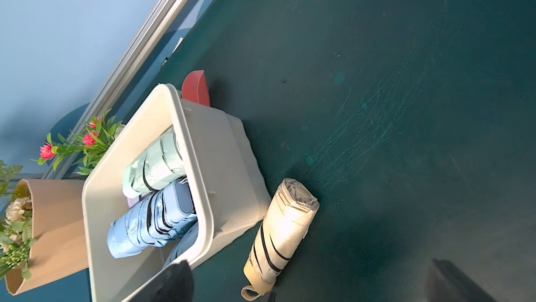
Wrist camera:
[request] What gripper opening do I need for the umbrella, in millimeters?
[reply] I'd say 59 mm.
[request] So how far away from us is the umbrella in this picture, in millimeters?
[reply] 353 mm, roughly.
